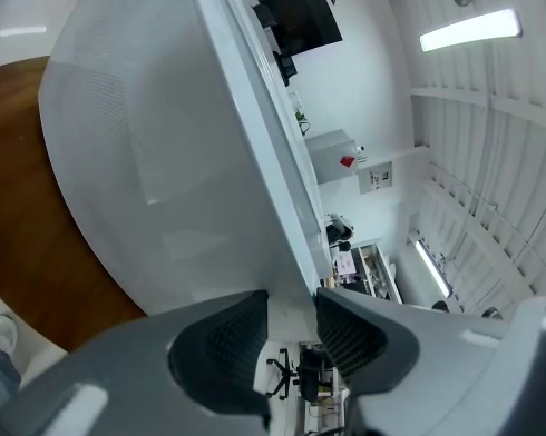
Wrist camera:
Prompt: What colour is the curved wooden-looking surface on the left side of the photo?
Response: Reddish brown

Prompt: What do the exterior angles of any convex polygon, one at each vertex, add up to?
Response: They add up to 360 degrees.

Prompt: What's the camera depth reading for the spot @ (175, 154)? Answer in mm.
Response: 71mm.

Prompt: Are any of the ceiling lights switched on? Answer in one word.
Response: Yes

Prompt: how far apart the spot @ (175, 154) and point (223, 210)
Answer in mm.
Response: 35mm.

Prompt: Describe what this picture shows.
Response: A tilted wide-angle view shows a gripper with dark textured finger pads at the edge of a large pale panel, in a white room with ceiling lights and office furniture in the background.

